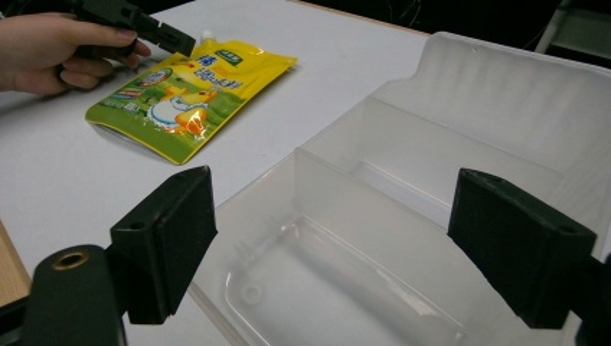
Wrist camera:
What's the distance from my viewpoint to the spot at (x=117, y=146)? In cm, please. 29.3cm
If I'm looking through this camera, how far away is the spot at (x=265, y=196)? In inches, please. 7.4in
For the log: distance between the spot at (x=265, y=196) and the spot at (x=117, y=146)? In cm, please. 18.8cm
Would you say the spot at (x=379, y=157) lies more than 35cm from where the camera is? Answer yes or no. no
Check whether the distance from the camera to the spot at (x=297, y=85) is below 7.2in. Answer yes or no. no
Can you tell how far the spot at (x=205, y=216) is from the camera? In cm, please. 9.1cm
